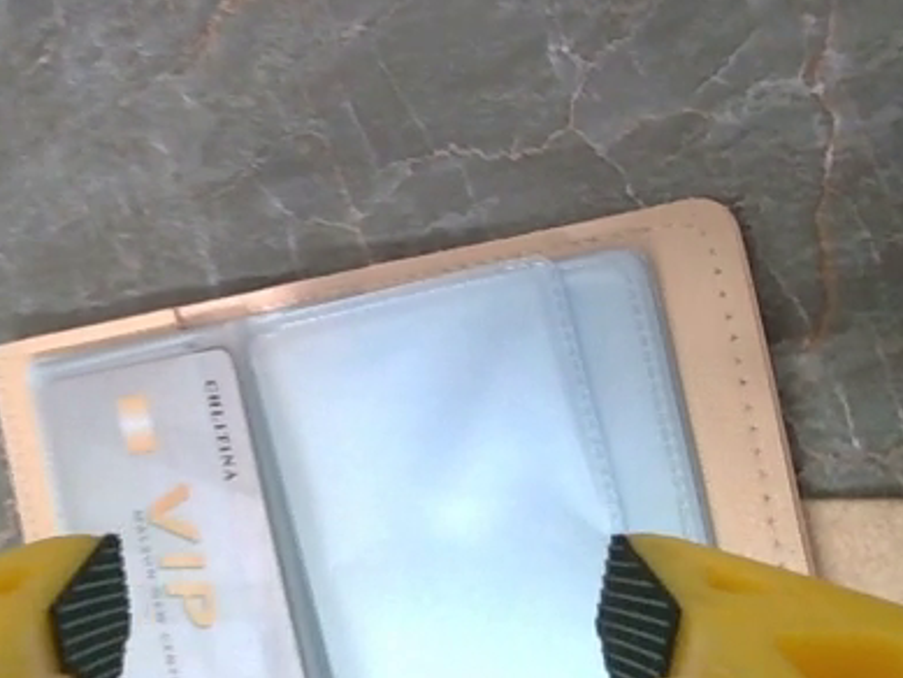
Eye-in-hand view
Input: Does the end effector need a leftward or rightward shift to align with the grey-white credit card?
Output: I'm going with left.
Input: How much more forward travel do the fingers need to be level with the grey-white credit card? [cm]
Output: 6.9 centimeters.
